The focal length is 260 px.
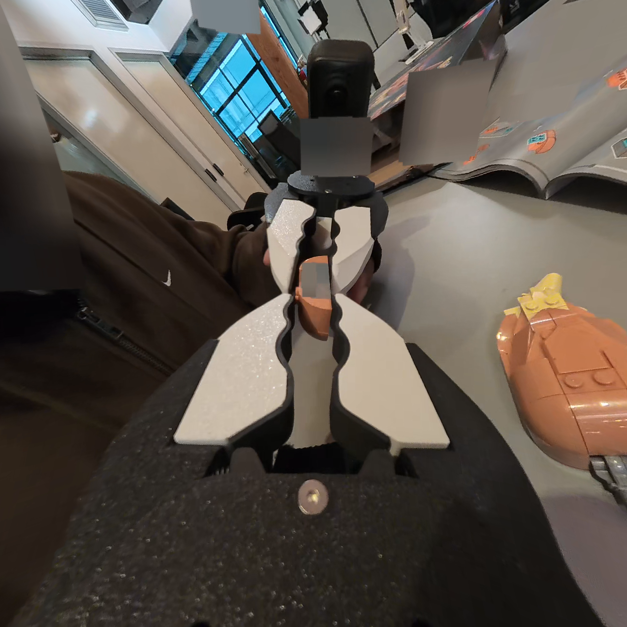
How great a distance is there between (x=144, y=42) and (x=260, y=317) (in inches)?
181.66

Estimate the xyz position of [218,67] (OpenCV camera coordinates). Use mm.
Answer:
(-1469, -3829, 4088)

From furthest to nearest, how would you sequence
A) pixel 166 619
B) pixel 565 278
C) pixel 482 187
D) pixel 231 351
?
pixel 482 187, pixel 565 278, pixel 231 351, pixel 166 619

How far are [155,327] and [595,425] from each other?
0.341 metres

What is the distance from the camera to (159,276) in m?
0.323

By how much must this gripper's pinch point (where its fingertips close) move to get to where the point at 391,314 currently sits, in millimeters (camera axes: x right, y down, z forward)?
(68, 9, 85)

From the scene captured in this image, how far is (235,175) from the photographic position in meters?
3.573

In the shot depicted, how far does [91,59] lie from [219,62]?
240.1 cm

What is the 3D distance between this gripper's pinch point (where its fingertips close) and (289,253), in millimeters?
35

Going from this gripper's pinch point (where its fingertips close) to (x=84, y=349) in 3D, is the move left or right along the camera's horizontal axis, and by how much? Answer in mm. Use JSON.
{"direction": "left", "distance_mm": 203}

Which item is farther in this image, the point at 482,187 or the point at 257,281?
the point at 257,281

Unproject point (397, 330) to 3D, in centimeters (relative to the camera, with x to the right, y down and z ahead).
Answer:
(6.8, 1.4, 21.3)

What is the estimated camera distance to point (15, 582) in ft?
0.522

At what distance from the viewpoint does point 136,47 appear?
9.294 ft

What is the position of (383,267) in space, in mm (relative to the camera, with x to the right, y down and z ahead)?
(75, -49, 281)

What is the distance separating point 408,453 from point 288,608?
0.121 ft

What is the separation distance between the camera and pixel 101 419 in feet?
0.727

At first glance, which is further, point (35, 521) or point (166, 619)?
point (35, 521)

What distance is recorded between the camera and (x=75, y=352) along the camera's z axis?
227 millimetres

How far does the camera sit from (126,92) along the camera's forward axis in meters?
2.514

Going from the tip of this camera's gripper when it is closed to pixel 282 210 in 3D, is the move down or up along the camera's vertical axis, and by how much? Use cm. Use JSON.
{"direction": "up", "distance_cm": 6.8}

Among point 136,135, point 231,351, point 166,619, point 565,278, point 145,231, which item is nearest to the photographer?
point 166,619

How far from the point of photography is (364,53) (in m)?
0.167

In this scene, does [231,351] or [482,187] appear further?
[482,187]

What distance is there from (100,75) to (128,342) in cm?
352.7

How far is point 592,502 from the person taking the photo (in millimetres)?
100
